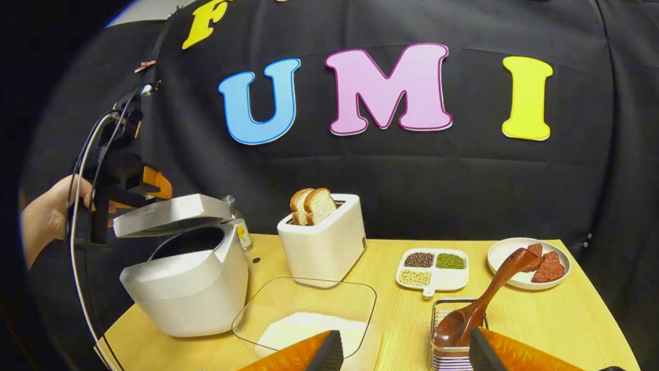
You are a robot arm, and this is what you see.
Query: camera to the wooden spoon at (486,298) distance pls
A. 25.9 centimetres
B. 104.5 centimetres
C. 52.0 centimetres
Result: A
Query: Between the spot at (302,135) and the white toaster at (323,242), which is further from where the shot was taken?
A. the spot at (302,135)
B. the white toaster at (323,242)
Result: A
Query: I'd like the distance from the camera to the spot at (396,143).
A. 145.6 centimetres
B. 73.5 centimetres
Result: B
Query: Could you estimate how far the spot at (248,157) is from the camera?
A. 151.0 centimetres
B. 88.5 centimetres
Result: B
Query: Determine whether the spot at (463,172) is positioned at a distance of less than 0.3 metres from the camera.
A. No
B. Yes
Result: A
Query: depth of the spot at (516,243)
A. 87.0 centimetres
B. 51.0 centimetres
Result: B
